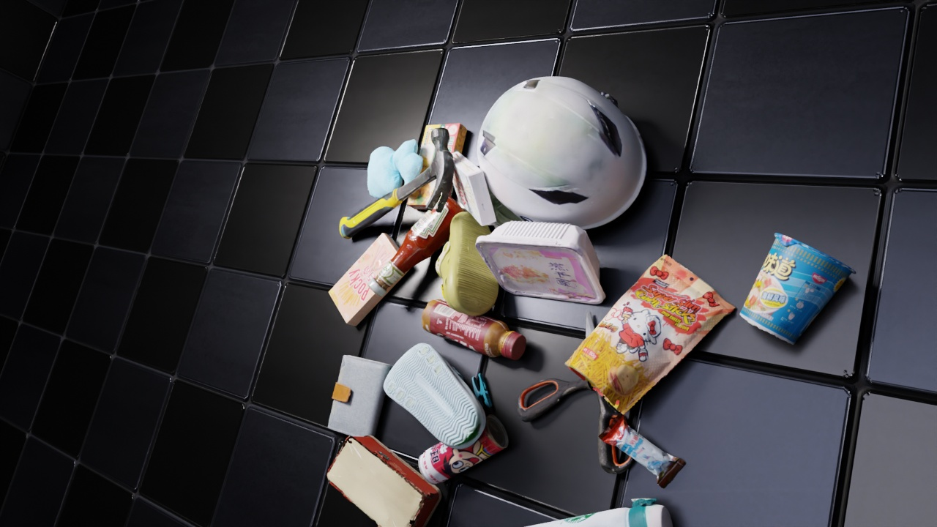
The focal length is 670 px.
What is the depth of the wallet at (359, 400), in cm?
114.2
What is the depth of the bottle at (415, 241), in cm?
113.3
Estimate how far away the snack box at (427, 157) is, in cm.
119.6
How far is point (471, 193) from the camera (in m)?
1.053
